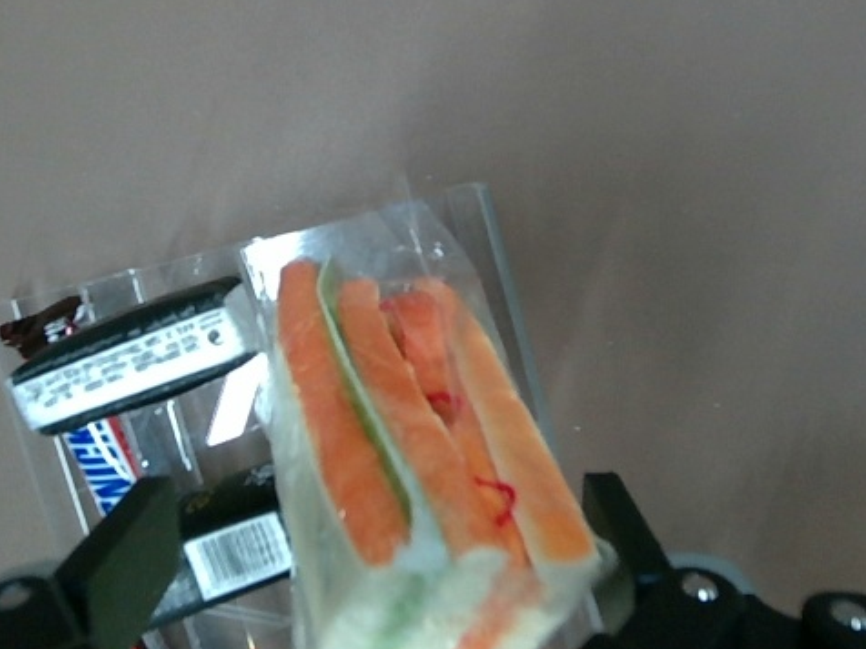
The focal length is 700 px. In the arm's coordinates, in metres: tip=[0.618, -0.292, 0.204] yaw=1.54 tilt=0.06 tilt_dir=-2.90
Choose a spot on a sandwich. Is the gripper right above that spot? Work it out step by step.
Sandwich: pixel (424, 439)
Spot straight below the gripper: (386, 481)
Gap right in the picture ≈ 0.009 m
Gap up in the picture ≈ 0.017 m
Picture right, in the arm's axes = (cos(yaw), sin(yaw)) = (cos(1.54), sin(1.54)) = (0.031, 1.000)
Picture up, in the arm's axes = (-sin(yaw), cos(yaw)) = (-1.000, 0.031)
Move = gap right · picture right + gap up · picture up = 0.009 · (0.031, 1.000) + 0.017 · (-1.000, 0.031) = (-0.017, 0.010) m
Goal = tip + move = (0.618, -0.292) + (-0.017, 0.010) = (0.601, -0.282) m
Distance to move = √((-0.017)² + 0.010²) = 0.01972 m
Lined up (within 0.02 m)? 0.01972 < 0.02, so yes
